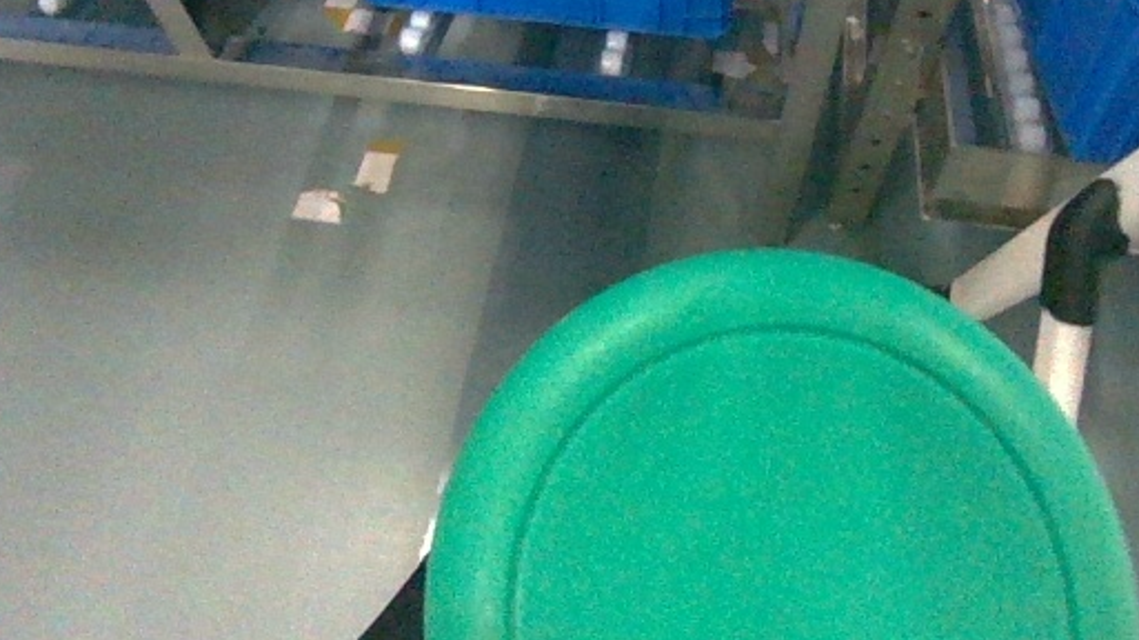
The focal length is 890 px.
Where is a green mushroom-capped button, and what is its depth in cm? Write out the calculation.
Pixel: (782, 503)
Edges: (449, 481), (1102, 481)
Span in the image = 1102 - 449 = 653 px
Physical span: about 5.0 cm
Depth = focal length * physical span / span in the image = 890 * 5.0 / 653 = 6.8 cm
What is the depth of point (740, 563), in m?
0.067
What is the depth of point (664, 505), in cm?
6.8
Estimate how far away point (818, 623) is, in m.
0.066
